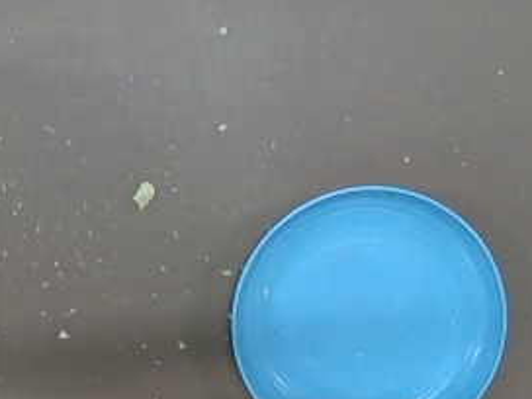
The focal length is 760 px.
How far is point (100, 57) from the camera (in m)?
0.552
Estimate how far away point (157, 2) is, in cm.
54.7
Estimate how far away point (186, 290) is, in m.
0.569
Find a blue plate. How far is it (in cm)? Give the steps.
Position in the image: (368, 310)
Endpoints: (233, 320), (505, 320)
Apparent span = 505 - 233 = 272 px
Physical span ≈ 19.7 cm
Depth = focal length × physical span / apparent span = 760 × 19.7 / 272 = 55.0 cm
